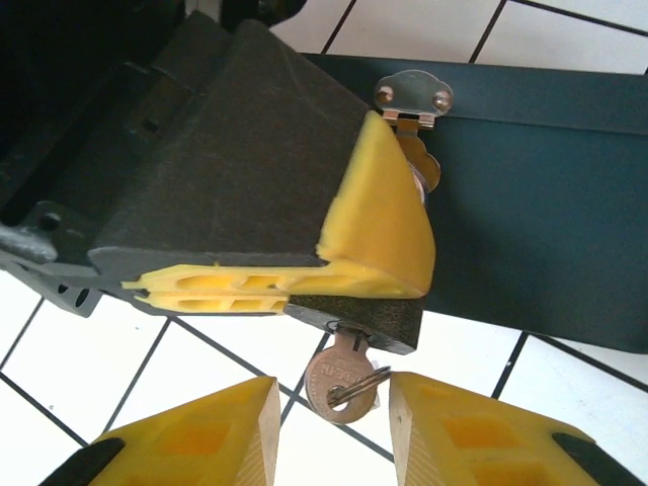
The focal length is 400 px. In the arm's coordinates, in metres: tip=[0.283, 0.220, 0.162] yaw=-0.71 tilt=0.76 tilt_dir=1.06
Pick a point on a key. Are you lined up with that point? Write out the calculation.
Key: pixel (342, 365)
Where the gripper would land if lowered vertically: (332, 394)
Error right in the picture ≈ 0.003 m
Error up in the picture ≈ 0.007 m
Picture right, in the arm's axes = (cos(yaw), sin(yaw)) = (cos(-0.71), sin(-0.71)) = (0.758, -0.652)
Picture up, in the arm's axes = (-sin(yaw), cos(yaw)) = (0.652, 0.758)
Move = error right * picture right + error up * picture up = 0.003 * (0.758, -0.652) + 0.007 * (0.652, 0.758) = (0.007, 0.003) m
Goal = tip + move = (0.283, 0.220) + (0.007, 0.003) = (0.290, 0.223) m
Length of the move = sqrt(0.007^2 + 0.003^2) = 0.008 m
Lined up (within 0.02 m)? 0.008 < 0.02, so yes
